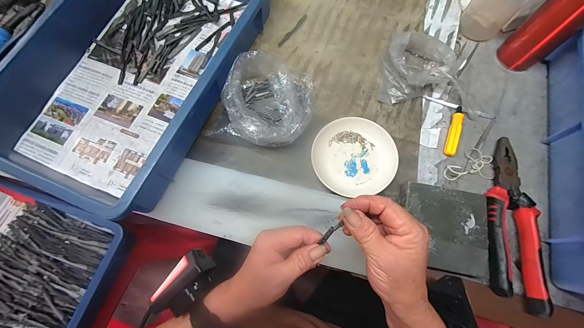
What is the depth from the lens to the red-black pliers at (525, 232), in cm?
34.2
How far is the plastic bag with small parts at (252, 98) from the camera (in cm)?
38.5
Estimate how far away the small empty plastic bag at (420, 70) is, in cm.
41.1
